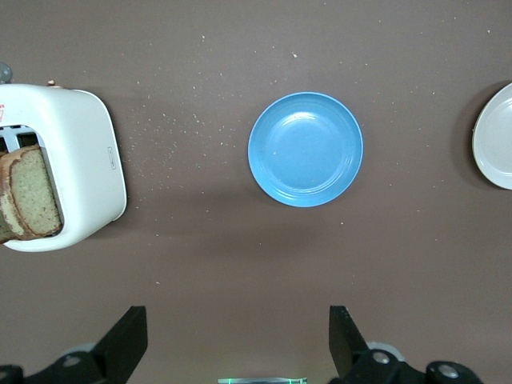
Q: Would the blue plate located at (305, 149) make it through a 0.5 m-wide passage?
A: yes
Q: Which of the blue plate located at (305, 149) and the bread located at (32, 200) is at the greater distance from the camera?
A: the blue plate
